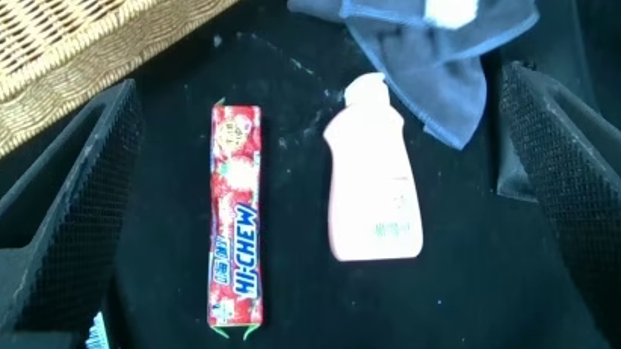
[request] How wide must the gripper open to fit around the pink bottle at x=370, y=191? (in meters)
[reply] 0.047
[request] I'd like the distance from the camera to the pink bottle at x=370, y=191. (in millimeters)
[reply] 285
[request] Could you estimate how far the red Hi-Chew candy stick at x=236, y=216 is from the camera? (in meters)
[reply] 0.279
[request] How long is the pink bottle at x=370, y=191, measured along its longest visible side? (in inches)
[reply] 4.5
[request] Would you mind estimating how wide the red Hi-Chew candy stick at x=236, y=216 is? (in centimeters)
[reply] 2.8
